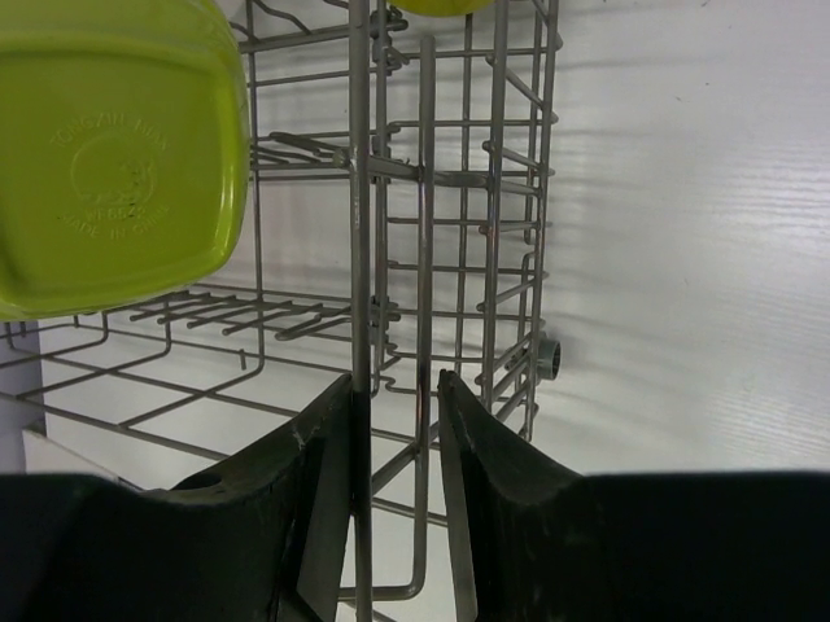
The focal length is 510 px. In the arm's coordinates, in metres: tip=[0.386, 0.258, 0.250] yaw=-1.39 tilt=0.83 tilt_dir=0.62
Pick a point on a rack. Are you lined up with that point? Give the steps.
Rack: pixel (205, 316)
Going straight down, the gripper lands at: (538, 306)
Offset right in the image: about -0.285 m
Offset up in the image: about -0.020 m
Image right, in the arm's axes = (cos(yaw), sin(yaw)) = (cos(-1.39), sin(-1.39)) = (0.180, -0.984)
Image up, in the arm's axes = (-sin(yaw), cos(yaw)) = (0.984, 0.180)
Move = offset right * image right + offset up * image up = -0.285 * (0.180, -0.984) + (-0.020) * (0.984, 0.180) = (-0.071, 0.277) m
Goal = tip + move = (0.386, 0.258) + (-0.071, 0.277) = (0.315, 0.535) m
Distance to move = sqrt((-0.071)^2 + 0.277^2) = 0.286 m
Lined up (within 0.02 m)? 0.286 >= 0.02, so no
